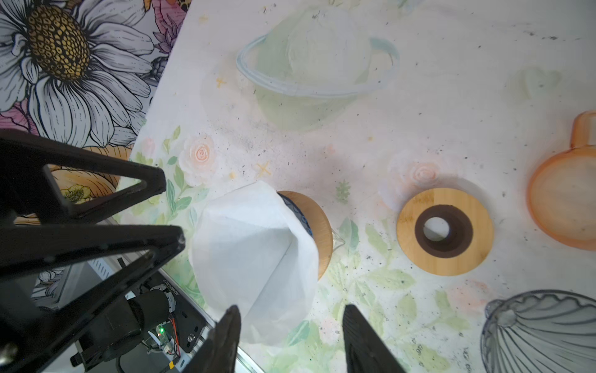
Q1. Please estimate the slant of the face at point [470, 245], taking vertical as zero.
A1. Roughly 89°

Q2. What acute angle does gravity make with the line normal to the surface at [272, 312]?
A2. Roughly 64°

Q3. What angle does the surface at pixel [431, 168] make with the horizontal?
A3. Roughly 0°

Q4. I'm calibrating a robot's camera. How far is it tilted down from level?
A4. Roughly 72°

